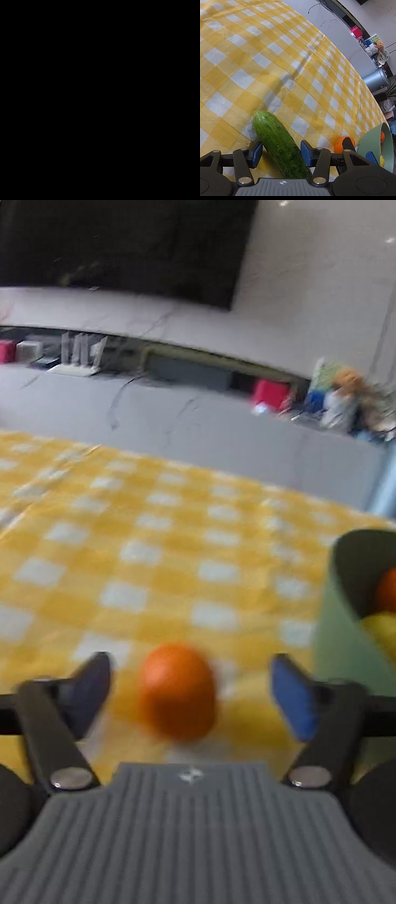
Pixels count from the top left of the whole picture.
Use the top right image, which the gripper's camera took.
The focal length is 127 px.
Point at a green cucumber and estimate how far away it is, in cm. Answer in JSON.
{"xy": [280, 146], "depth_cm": 13.5}
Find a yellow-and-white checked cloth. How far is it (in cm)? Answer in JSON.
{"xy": [231, 71], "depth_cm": 17.5}
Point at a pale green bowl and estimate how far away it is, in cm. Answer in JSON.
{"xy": [372, 146], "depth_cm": 22.9}
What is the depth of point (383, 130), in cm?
29.7
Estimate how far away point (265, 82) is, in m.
0.200
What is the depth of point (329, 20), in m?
1.117
